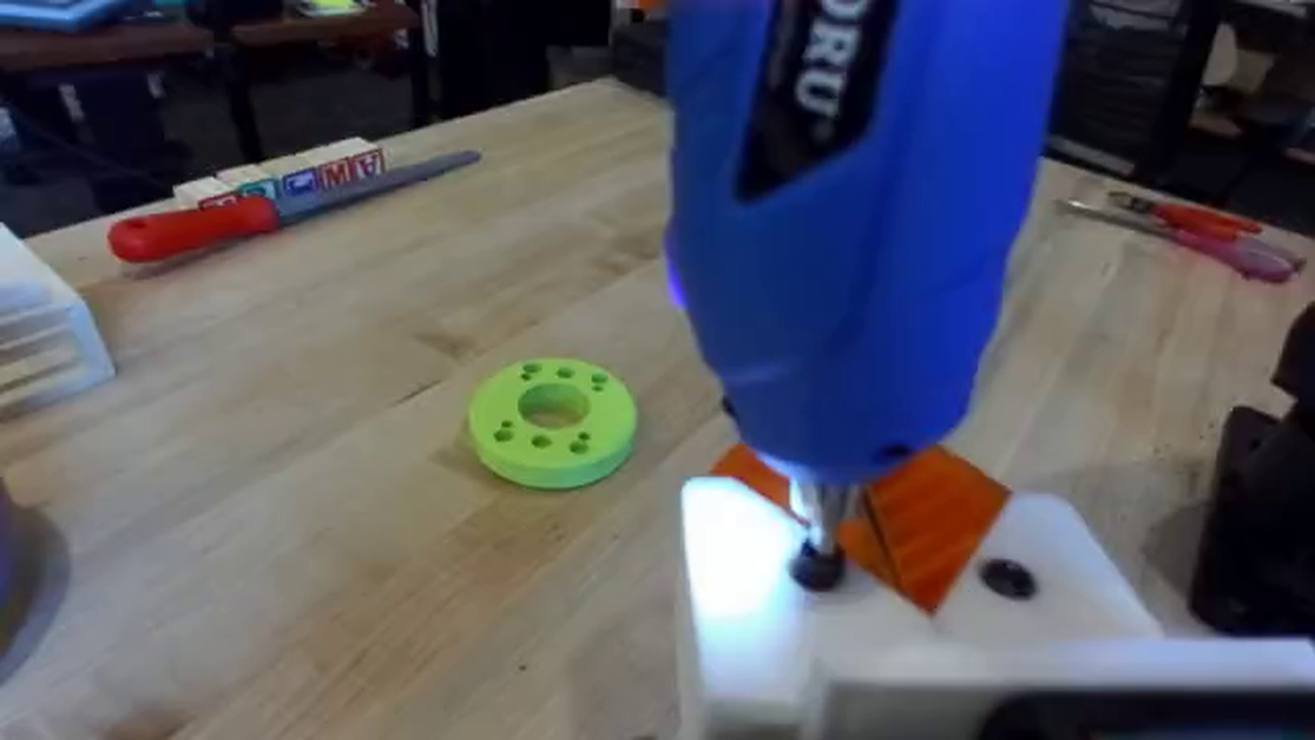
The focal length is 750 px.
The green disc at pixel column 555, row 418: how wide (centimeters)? 8.6 cm
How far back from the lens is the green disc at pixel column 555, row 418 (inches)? 16.3 in
